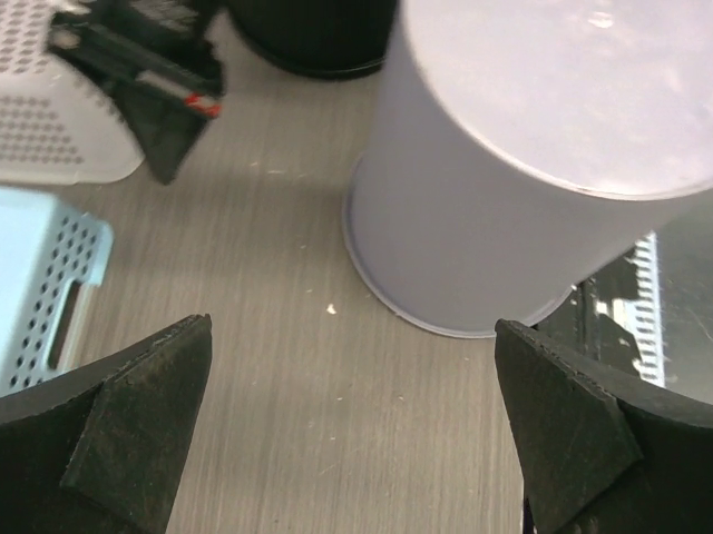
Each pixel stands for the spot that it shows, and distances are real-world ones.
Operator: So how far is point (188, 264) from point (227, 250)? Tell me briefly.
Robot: Going straight from point (188, 264) to point (227, 250) covers 38 millimetres.
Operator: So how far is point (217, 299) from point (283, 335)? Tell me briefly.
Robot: Going straight from point (217, 299) to point (283, 335) covers 71 millimetres.
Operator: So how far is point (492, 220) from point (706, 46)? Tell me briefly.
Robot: Going straight from point (492, 220) to point (706, 46) covers 128 millimetres.
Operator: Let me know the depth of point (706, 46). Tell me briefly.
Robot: The depth at point (706, 46) is 227 millimetres.
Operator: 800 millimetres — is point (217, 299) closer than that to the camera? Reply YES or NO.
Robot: YES
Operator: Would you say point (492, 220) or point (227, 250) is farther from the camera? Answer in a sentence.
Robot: Given point (492, 220) and point (227, 250), the farther one from the lens is point (227, 250).
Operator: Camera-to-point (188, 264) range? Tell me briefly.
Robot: Point (188, 264) appears at a camera distance of 460 millimetres.
